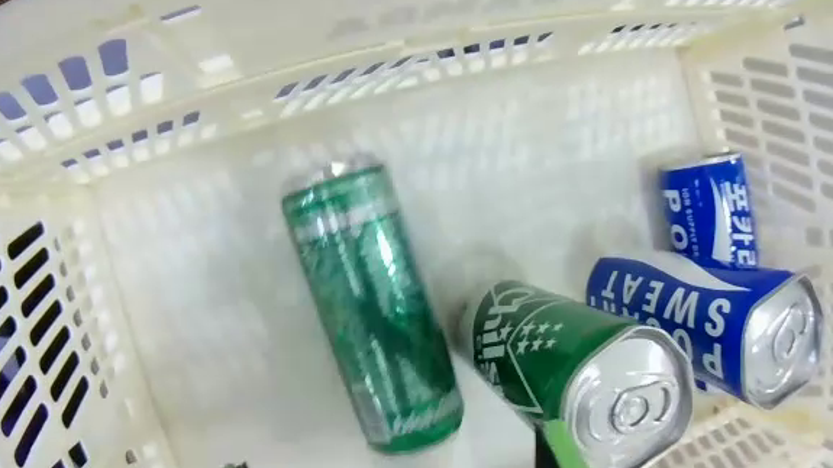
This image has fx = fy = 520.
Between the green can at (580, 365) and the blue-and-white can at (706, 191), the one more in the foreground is the green can.
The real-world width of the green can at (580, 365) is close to 4.7 cm.
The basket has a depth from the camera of 24.8 cm.
